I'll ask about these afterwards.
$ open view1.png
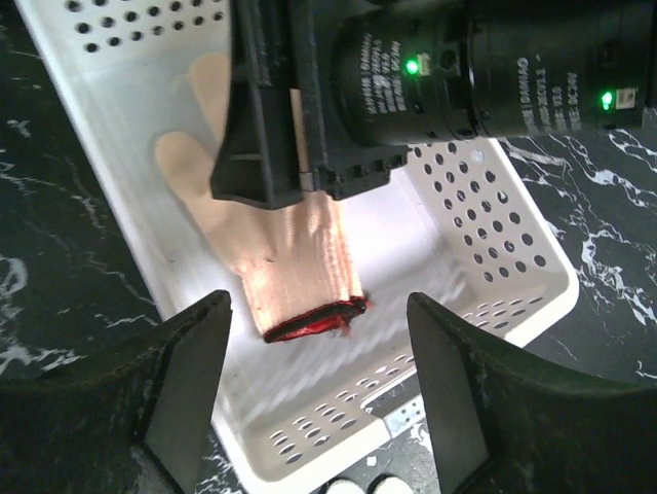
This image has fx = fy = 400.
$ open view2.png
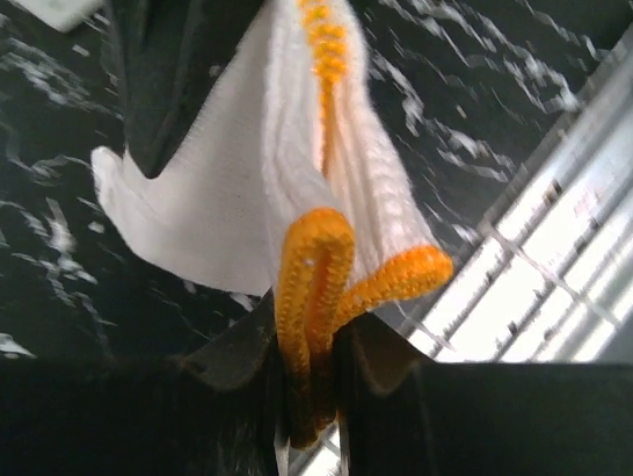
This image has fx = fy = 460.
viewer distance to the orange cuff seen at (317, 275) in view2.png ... 8.6 centimeters
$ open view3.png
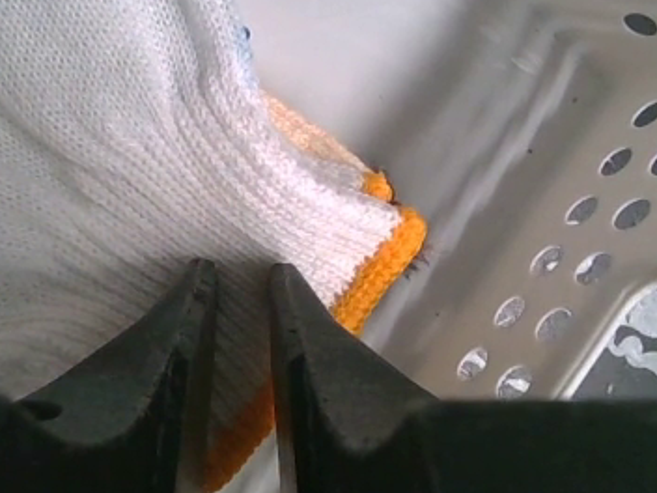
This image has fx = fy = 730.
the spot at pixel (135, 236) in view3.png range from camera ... 13.4 centimeters
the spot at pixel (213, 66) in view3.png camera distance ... 13.3 centimeters
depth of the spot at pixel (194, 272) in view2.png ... 18.2 centimeters
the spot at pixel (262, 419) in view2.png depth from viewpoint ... 6.3 centimeters
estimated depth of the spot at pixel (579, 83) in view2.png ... 27.8 centimeters
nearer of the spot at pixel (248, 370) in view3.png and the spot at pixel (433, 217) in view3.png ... The spot at pixel (248, 370) in view3.png
